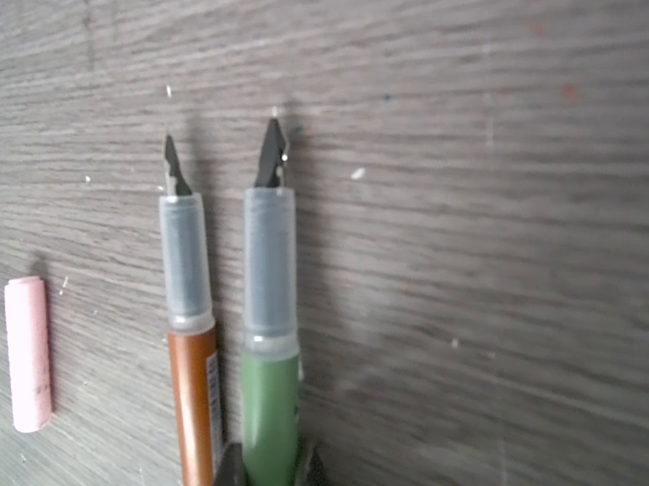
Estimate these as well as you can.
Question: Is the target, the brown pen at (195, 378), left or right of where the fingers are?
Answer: Easy: left.

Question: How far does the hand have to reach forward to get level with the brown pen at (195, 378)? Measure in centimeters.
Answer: Close to 1.3 centimeters.

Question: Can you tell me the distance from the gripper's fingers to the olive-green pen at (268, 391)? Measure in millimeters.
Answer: 26 millimeters.

